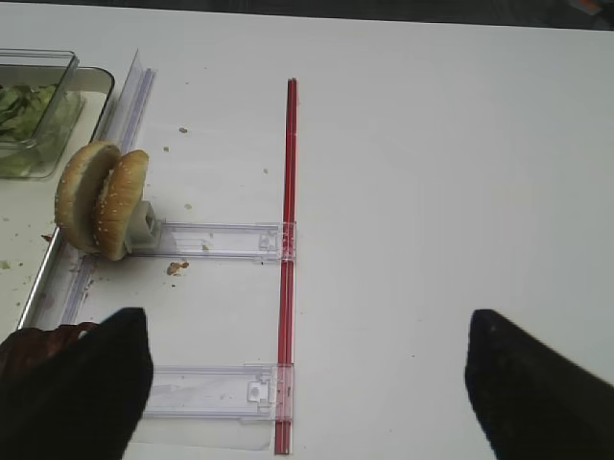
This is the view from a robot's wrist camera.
Q1. How far to the left or right of where the gripper is pointing is the slice seen at (80, 186)? I need it in inches. Tell me briefly.
A1. Should be 6.2 inches to the left.

Q2. Suppose you drive the end effector forward by 6 inches. Would you still come up short of the slice seen at (80, 186)?
A2. yes

